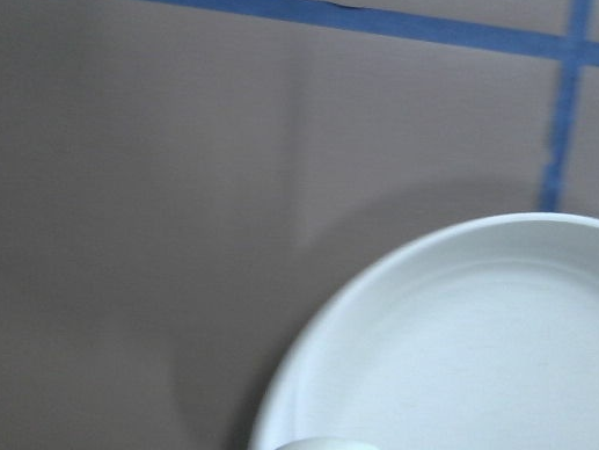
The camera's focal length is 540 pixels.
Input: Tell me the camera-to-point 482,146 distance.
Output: 22.8 centimetres
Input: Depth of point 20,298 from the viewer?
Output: 20.8 centimetres
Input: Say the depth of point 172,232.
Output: 21.4 centimetres
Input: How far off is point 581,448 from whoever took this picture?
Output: 23.1 centimetres
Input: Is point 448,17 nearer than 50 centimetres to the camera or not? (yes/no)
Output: yes
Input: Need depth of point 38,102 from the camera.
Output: 21.0 centimetres
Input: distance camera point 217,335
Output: 21.5 centimetres
